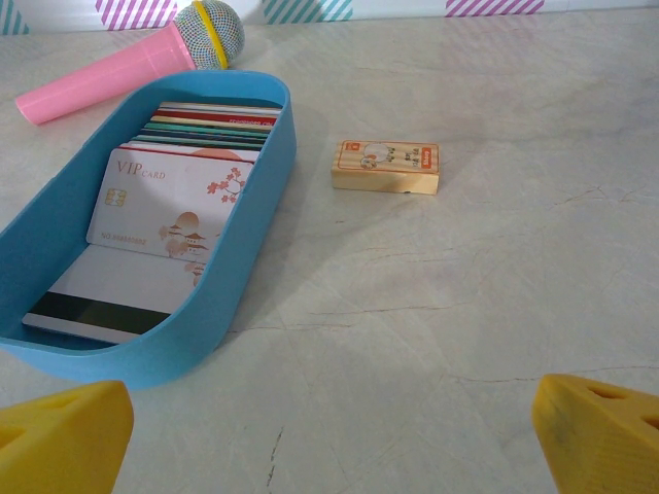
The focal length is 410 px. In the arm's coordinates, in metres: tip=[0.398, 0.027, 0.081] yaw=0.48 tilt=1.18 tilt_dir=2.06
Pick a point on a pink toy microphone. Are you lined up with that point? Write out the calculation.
Pink toy microphone: pixel (204, 38)
Spot straight below the gripper: (337, 474)
Gap right in the picture ≈ -0.095 m
Gap up in the picture ≈ 0.292 m
Picture right, in the arm's axes = (cos(yaw), sin(yaw)) = (cos(0.48), sin(0.48)) = (0.887, 0.462)
Picture up, in the arm's axes = (-sin(yaw), cos(yaw)) = (-0.462, 0.887)
Move = gap right × picture right + gap up × picture up = -0.095 × (0.887, 0.462) + 0.292 × (-0.462, 0.887) = (-0.219, 0.215) m
New position = tip + move = (0.398, 0.027) + (-0.219, 0.215) = (0.179, 0.242) m
Length of the move = √((-0.219)² + 0.215²) = 0.307 m
Lined up (within 0.02 m)? 0.307 ≥ 0.02, so no
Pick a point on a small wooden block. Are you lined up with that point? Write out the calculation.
Small wooden block: pixel (367, 165)
Spot straight below the gripper: (337, 474)
Gap right in the picture ≈ 0.021 m
Gap up in the picture ≈ 0.156 m
Picture right, in the arm's axes = (cos(yaw), sin(yaw)) = (cos(0.48), sin(0.48)) = (0.887, 0.462)
Picture up, in the arm's axes = (-sin(yaw), cos(yaw)) = (-0.462, 0.887)
Move = gap right × picture right + gap up × picture up = 0.021 × (0.887, 0.462) + 0.156 × (-0.462, 0.887) = (-0.053, 0.148) m
New position = tip + move = (0.398, 0.027) + (-0.053, 0.148) = (0.345, 0.175) m
Length of the move = √((-0.053)² + 0.148²) = 0.157 m
Lined up (within 0.02 m)? 0.157 ≥ 0.02, so no
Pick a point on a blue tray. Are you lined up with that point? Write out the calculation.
Blue tray: pixel (42, 241)
Spot straight below the gripper: (337, 474)
Gap right in the picture ≈ -0.139 m
Gap up in the picture ≈ 0.095 m
Picture right, in the arm's axes = (cos(yaw), sin(yaw)) = (cos(0.48), sin(0.48)) = (0.887, 0.462)
Picture up, in the arm's axes = (-sin(yaw), cos(yaw)) = (-0.462, 0.887)
Move = gap right × picture right + gap up × picture up = -0.139 × (0.887, 0.462) + 0.095 × (-0.462, 0.887) = (-0.167, 0.020) m
New position = tip + move = (0.398, 0.027) + (-0.167, 0.020) = (0.231, 0.047) m
Length of the move = √((-0.167)² + 0.020²) = 0.168 m
Lined up (within 0.02 m)? 0.168 ≥ 0.02, so no
